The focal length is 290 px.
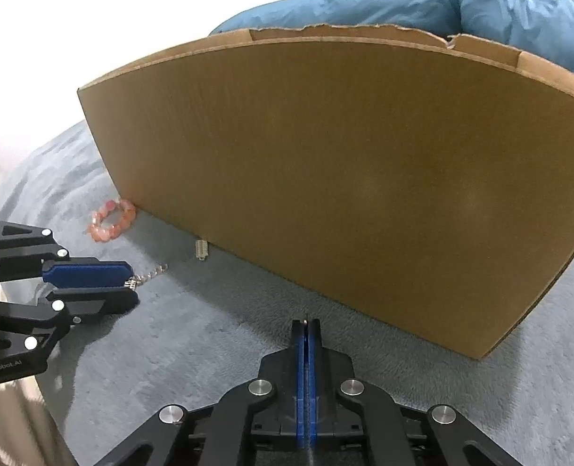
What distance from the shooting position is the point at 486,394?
0.278 ft

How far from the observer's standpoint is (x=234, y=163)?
10.4cm

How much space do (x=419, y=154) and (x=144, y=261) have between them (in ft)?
0.547

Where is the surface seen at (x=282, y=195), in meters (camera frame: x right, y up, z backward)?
(-0.001, 0.013, -0.101)

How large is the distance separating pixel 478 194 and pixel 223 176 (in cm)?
9.2

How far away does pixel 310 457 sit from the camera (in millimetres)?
80

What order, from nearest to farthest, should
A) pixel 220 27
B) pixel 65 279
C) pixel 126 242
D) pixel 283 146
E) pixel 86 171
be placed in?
pixel 283 146 → pixel 65 279 → pixel 126 242 → pixel 86 171 → pixel 220 27

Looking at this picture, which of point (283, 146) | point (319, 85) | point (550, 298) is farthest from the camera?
point (550, 298)

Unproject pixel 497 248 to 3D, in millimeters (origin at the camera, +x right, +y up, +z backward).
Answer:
(56, -3, -63)

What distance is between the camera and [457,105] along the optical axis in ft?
0.158

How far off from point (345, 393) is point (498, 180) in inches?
2.73

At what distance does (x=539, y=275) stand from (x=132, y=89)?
17.1 centimetres

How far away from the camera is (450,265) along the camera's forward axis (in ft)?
0.252

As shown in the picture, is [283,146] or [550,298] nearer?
[283,146]

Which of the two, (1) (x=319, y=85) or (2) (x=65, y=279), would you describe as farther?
(2) (x=65, y=279)

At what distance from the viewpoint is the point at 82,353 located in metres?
0.122

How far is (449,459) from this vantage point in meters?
0.043

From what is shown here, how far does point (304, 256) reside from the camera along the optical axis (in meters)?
0.120

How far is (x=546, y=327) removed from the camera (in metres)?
0.098

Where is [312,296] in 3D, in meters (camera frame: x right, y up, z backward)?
(0.012, -0.030, -0.135)

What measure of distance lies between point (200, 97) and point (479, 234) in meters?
0.096

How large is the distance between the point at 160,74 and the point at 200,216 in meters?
0.081

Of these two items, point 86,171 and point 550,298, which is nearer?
point 550,298
